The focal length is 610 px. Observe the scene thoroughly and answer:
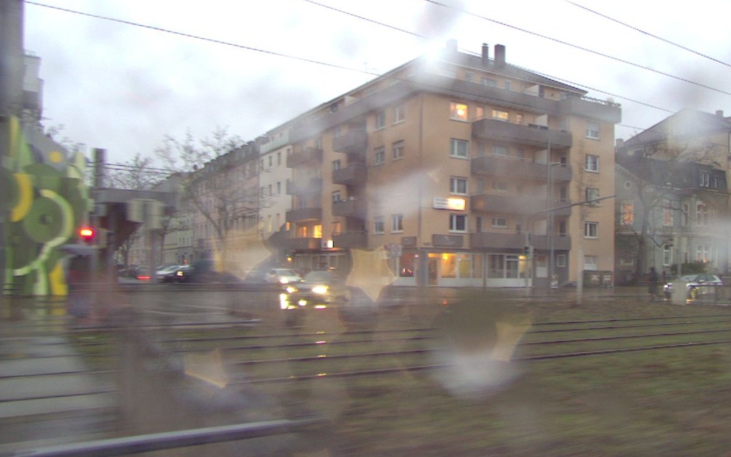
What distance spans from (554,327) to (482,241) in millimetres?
33330

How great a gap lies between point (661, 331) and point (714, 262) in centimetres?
5818

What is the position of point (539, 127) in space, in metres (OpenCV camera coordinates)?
(14.05, -7.79, 48.96)

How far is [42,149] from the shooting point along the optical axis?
29.9 m

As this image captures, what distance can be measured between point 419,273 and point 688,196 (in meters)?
32.3

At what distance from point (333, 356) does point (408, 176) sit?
37181 millimetres

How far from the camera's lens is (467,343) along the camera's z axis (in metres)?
10.9

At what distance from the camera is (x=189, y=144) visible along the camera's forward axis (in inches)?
1401

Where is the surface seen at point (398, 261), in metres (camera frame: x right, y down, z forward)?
(2.41, 2.36, 44.63)

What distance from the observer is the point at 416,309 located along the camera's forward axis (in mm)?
18410

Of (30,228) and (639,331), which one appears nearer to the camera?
(639,331)

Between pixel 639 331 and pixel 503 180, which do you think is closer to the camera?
pixel 639 331

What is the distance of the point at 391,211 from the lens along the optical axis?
48178mm

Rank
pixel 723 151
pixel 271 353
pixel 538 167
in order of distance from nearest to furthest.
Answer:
pixel 271 353
pixel 538 167
pixel 723 151

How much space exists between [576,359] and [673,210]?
5810 cm

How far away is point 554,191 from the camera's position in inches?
2035

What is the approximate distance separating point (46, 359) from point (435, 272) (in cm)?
3945

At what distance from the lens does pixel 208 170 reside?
123 ft

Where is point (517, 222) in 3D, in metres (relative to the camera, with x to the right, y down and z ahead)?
(12.49, -0.44, 49.73)

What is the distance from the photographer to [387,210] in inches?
1900

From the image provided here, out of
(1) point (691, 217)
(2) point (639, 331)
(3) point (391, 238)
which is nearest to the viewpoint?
(2) point (639, 331)

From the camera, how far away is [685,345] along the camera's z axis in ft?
36.7

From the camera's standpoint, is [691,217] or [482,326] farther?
[691,217]
